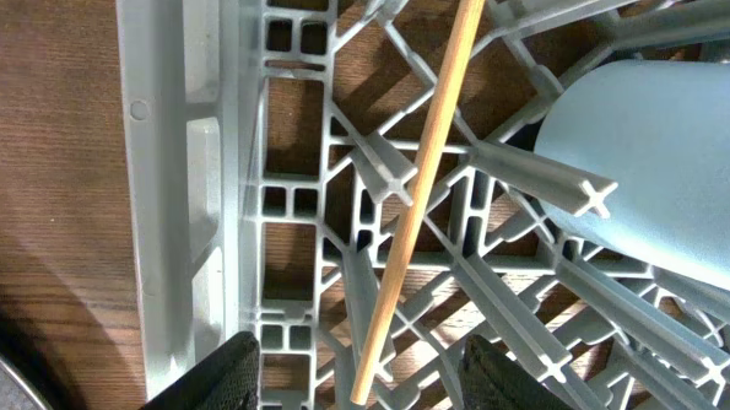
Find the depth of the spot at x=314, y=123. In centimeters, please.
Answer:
18.1
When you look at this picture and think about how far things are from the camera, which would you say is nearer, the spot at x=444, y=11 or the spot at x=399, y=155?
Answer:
spot at x=399, y=155
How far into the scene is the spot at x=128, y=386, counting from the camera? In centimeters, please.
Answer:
20.9
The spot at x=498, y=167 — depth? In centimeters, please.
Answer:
14.8
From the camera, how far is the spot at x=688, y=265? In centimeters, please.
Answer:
11.7
